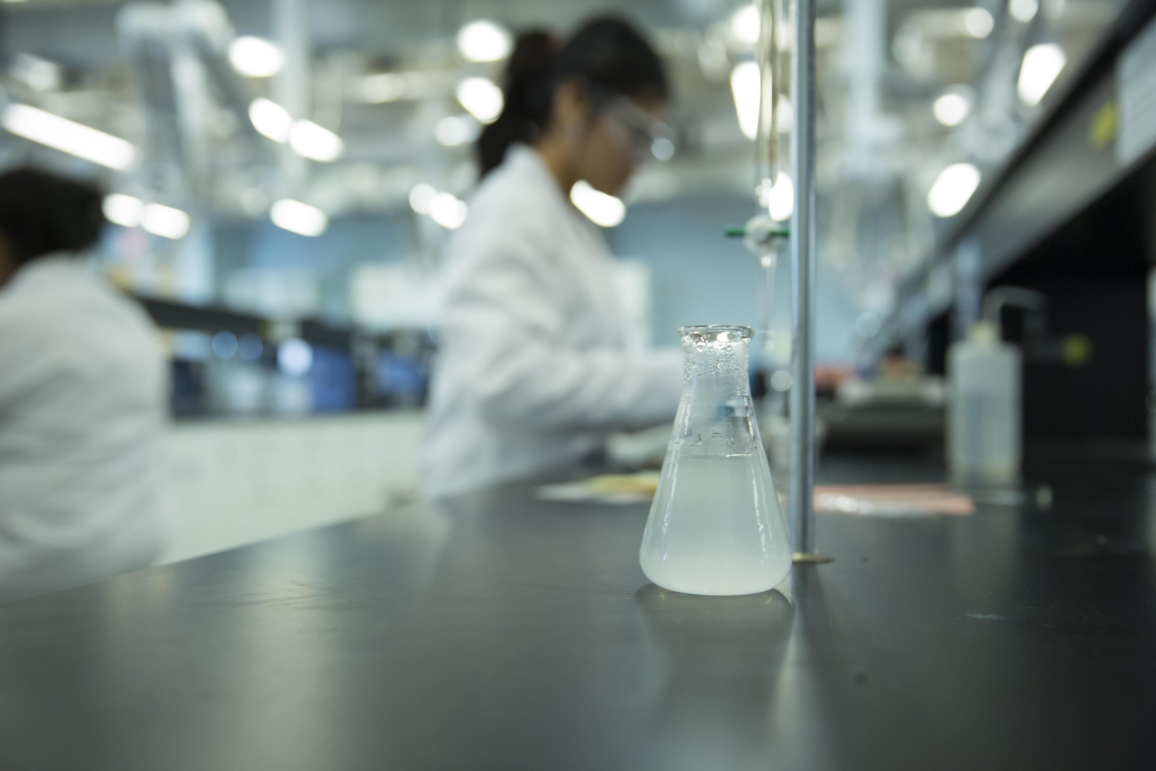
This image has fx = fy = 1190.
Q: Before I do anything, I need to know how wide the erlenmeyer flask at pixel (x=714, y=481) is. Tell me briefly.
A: It measures about 70 millimetres.
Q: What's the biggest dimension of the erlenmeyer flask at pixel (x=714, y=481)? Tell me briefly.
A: I make the erlenmeyer flask at pixel (x=714, y=481) about 168 millimetres.
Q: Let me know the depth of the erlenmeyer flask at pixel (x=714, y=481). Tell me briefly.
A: That's 751 millimetres.
